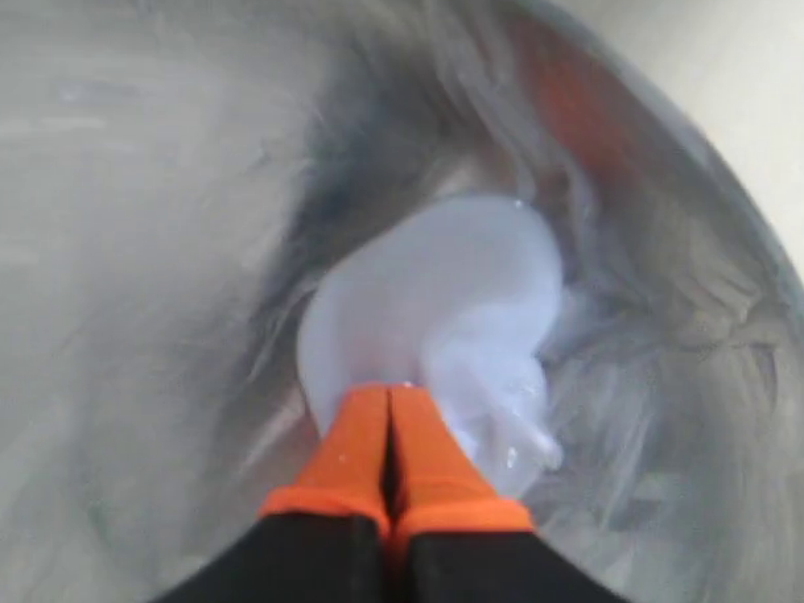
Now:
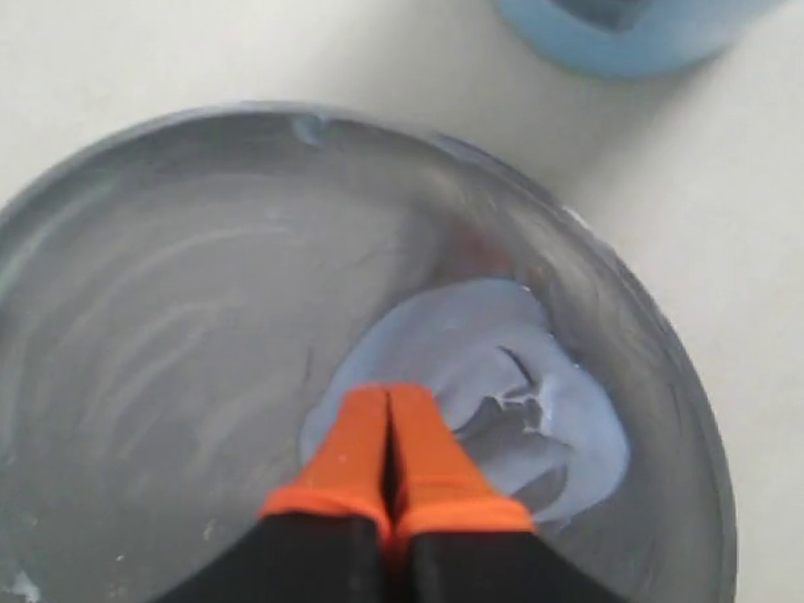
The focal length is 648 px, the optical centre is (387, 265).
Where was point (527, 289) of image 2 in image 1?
[533, 209]
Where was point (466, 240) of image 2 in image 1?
[432, 128]
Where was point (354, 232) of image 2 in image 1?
[227, 123]
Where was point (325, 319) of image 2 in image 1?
[189, 283]
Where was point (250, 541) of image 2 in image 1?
on the gripper
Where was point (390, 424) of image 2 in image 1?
on the gripper
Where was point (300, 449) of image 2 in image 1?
[169, 495]
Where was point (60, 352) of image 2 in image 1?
out of view
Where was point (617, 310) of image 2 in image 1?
[687, 235]
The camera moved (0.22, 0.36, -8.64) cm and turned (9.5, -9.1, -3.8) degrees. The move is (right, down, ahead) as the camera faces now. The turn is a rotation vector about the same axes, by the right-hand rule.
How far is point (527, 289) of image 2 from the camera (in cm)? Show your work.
Match in image 1: (533, 209)
Lens distortion: small
Without the rotation = (533, 209) rotated by (-9.5, 9.1, 3.8) degrees = (646, 331)
Parallax in x = 646 − 527 = 119 px
Pixels from centre = 646 − 387 = 259 px
Depth = (focal length × move right − pixels from centre × move ahead) ÷ parallax = (648 × 0.22 − 259 × (-8.64)) ÷ 119 = (142.56 − (-2237.76)) ÷ 119 = 2380.32 ÷ 119 = 20.0 cm
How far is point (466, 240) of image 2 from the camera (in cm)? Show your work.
Match in image 1: (432, 128)
Lens distortion: small
Without the rotation = (432, 128) rotated by (-9.5, 9.1, 3.8) degrees = (541, 242)
Parallax in x = 541 − 466 = 75 px
Pixels from centre = 541 − 387 = 154 px
Depth = (focal length × move right − pixels from centre × move ahead) ÷ parallax = (648 × 0.22 − 154 × (-8.64)) ÷ 75 = (142.56 − (-1330.56)) ÷ 75 = 1473.12 ÷ 75 = 19.6 cm
